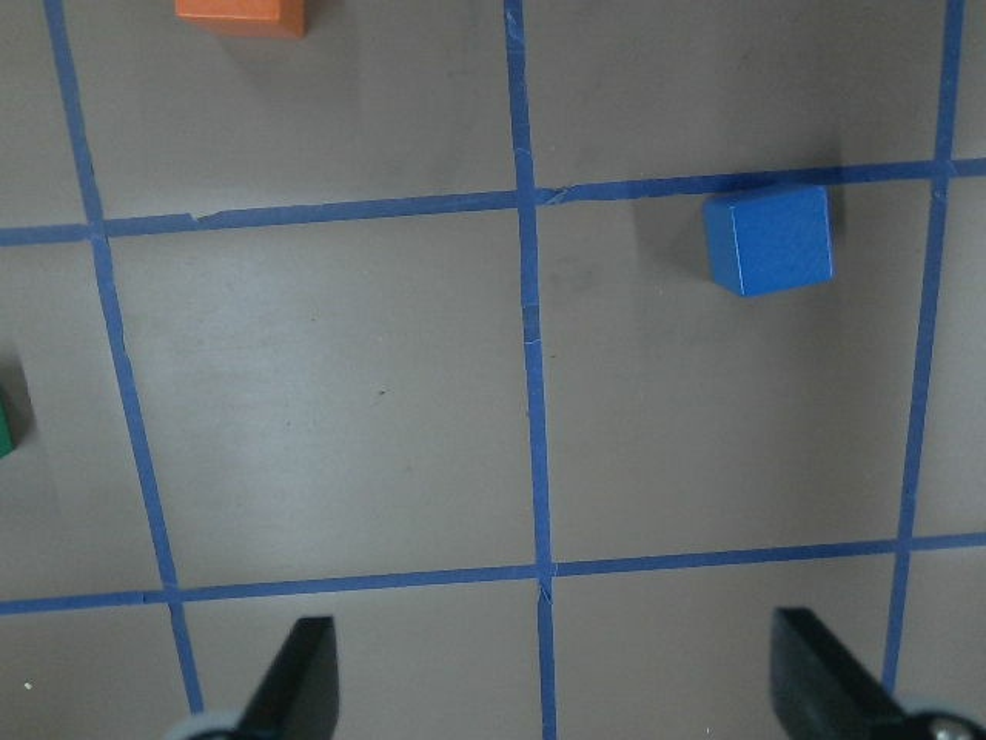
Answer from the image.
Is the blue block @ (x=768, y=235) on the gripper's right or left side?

right

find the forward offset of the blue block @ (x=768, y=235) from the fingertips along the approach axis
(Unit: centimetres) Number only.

21.7

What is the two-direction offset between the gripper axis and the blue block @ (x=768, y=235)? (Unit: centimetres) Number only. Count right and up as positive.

12.5, 10.3

